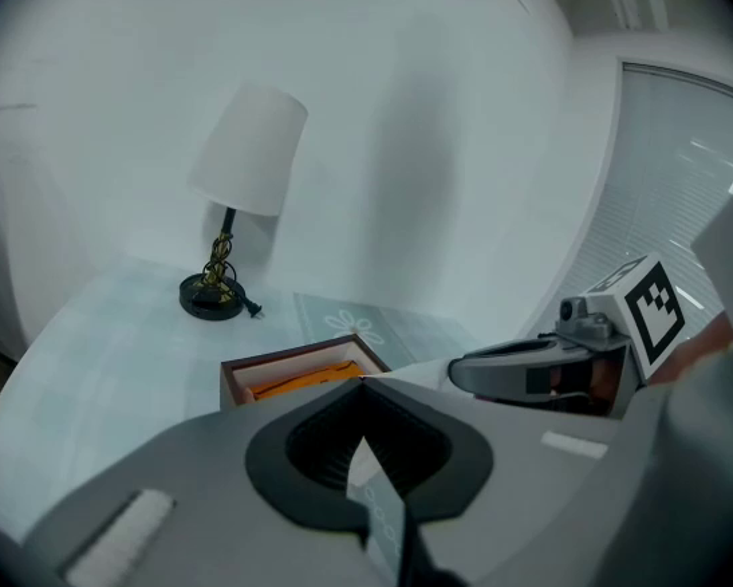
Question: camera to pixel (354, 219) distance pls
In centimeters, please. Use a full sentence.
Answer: Looking through the camera, pixel (354, 219) is about 50.0 cm away.

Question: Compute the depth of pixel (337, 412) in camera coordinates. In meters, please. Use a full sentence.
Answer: From where the picture was taken, pixel (337, 412) is about 0.079 m away.

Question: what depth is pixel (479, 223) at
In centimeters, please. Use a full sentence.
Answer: Pixel (479, 223) sits 68.2 cm from the camera.

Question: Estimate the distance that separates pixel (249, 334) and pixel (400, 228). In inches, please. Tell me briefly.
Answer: Straight-line distance, pixel (249, 334) to pixel (400, 228): 18.5 in.

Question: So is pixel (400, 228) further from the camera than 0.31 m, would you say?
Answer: yes

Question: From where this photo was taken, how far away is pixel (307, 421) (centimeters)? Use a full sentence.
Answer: The camera is separated from pixel (307, 421) by 6.3 cm.

